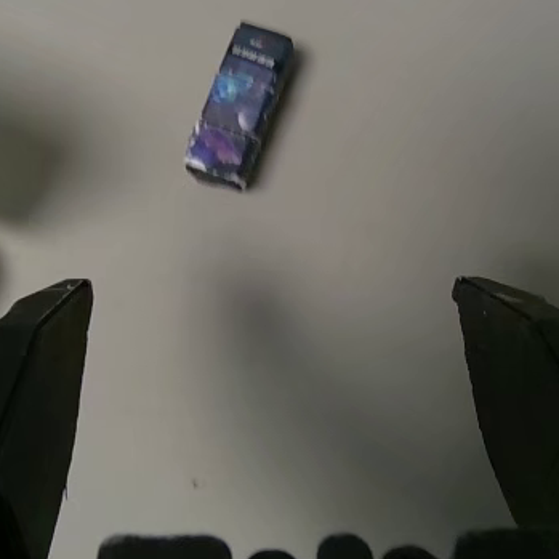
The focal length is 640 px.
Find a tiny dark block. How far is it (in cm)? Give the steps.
Position in the image: (242, 103)
Endpoints: (212, 182), (267, 29)
Size in the image = √((267 - 212)² + (182 - 29)²) = 163 px
Physical size ≈ 4.2 cm
Depth = focal length × physical size / size in the image = 640 × 4.2 / 163 = 16.5 cm
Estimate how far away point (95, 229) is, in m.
0.181
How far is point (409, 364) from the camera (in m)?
0.164
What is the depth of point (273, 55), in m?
0.163
